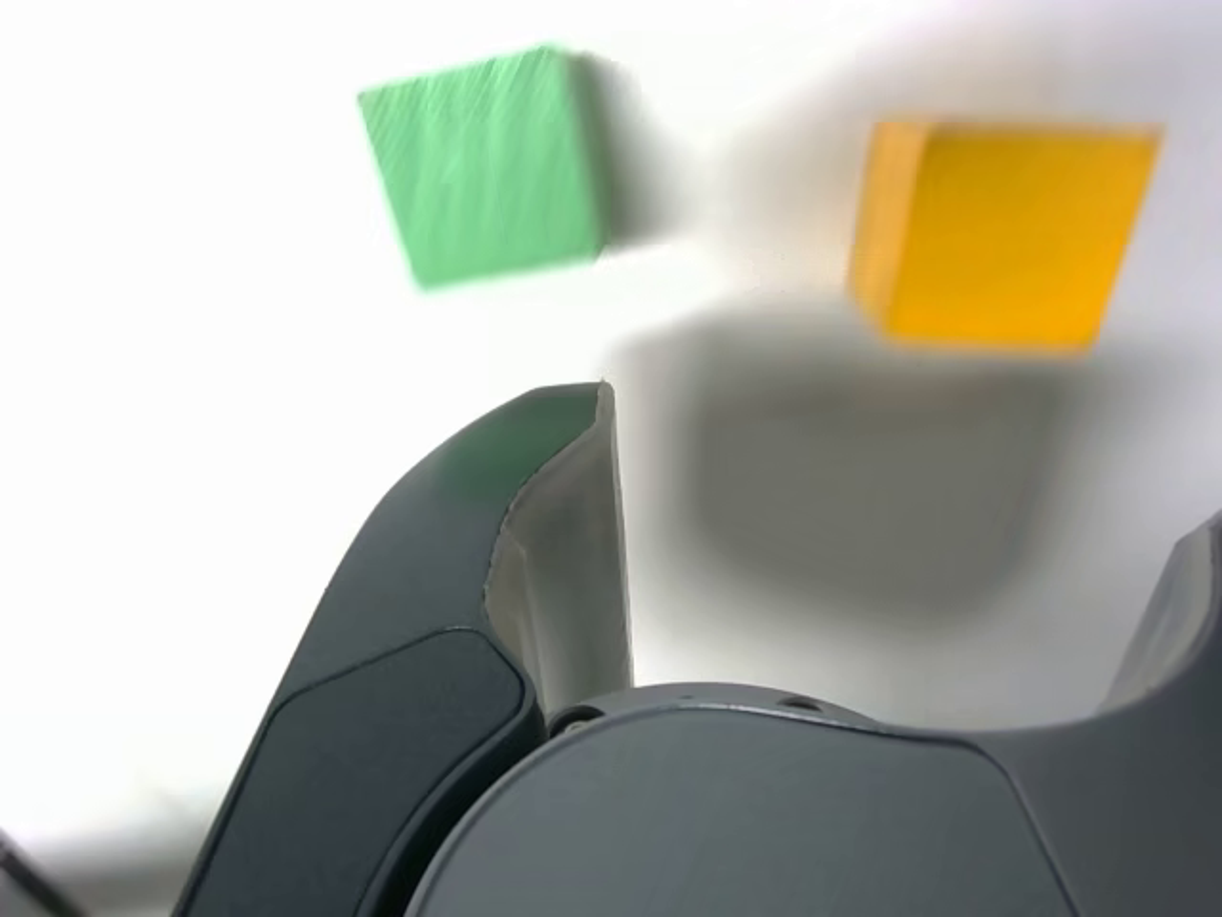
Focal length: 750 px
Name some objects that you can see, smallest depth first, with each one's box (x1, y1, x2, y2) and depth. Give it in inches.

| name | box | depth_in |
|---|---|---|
| orange cube | [850, 122, 1161, 352] | 5.4 |
| green cube | [359, 48, 605, 287] | 5.5 |

